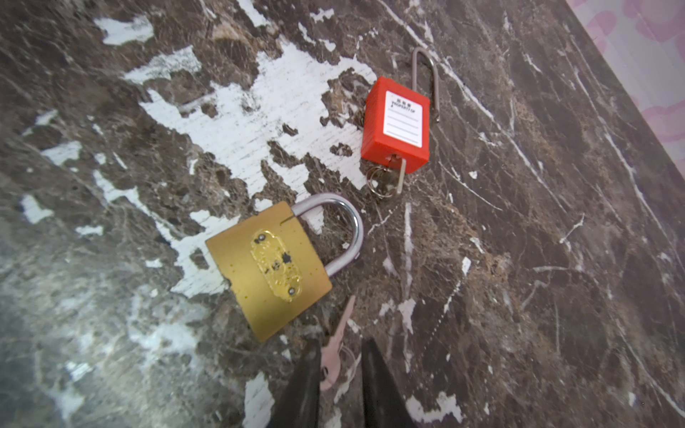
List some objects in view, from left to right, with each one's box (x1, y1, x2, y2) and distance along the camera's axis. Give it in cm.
1. gold padlock: [206, 193, 364, 342], 10.5 cm
2. red padlock: [361, 47, 440, 194], 14.2 cm

